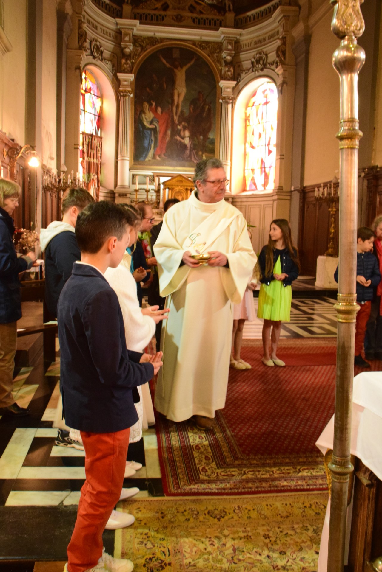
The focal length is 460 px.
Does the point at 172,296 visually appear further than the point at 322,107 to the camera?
No

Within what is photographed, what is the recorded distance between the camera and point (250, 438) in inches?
123

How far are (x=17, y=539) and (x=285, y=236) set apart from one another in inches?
138

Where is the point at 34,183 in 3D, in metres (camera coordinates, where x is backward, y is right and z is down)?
(-8.29, -2.79, -1.84)

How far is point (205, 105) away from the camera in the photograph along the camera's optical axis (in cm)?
1566

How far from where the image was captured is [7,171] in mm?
6613

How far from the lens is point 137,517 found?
7.13 ft

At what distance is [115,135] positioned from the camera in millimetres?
15250

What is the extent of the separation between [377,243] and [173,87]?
1227cm

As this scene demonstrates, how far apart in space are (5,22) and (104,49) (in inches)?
341

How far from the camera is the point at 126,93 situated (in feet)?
48.9

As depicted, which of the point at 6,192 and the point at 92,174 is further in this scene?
the point at 92,174

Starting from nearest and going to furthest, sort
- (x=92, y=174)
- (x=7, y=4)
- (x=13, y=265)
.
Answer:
1. (x=13, y=265)
2. (x=7, y=4)
3. (x=92, y=174)

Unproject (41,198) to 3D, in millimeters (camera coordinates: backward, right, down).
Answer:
(-8984, -2896, -1698)

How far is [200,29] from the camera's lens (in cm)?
1526

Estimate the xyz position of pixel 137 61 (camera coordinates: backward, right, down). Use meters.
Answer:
(-14.94, -1.73, -7.26)

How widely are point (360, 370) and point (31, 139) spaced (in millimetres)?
6793

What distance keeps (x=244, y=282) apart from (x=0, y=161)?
14.4 feet

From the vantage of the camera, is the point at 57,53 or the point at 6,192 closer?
the point at 6,192

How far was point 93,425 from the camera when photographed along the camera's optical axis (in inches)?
63.7

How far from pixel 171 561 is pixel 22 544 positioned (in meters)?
0.62

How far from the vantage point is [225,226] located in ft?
10.6

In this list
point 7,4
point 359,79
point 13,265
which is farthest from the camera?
point 359,79
